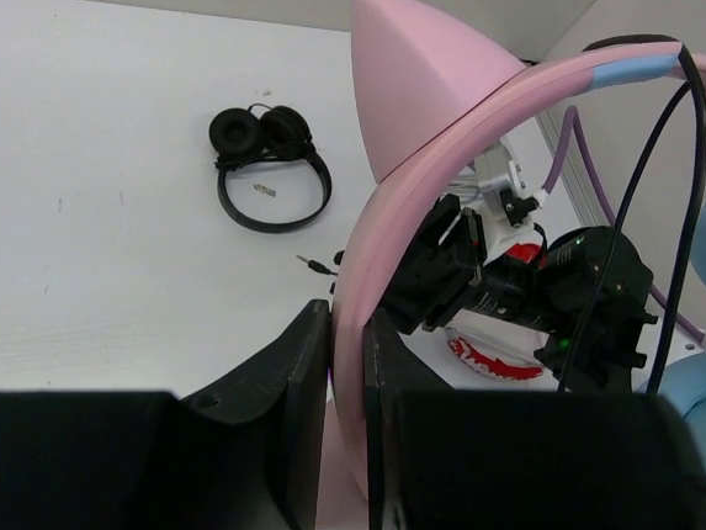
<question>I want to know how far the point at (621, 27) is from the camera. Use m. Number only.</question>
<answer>0.835</answer>
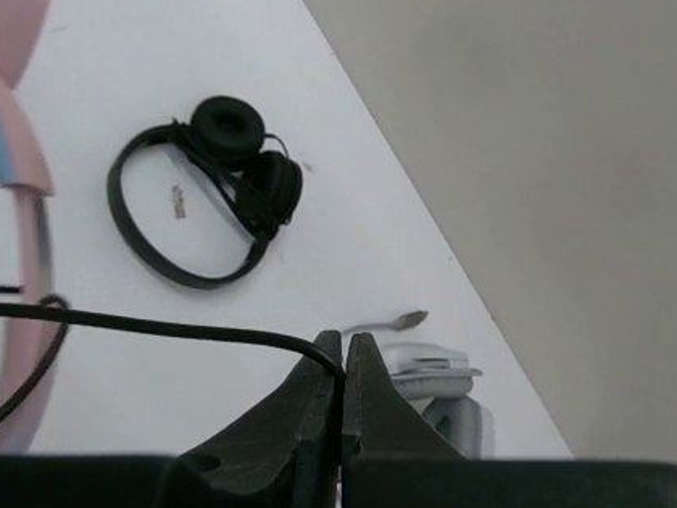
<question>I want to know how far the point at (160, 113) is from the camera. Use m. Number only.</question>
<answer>0.584</answer>
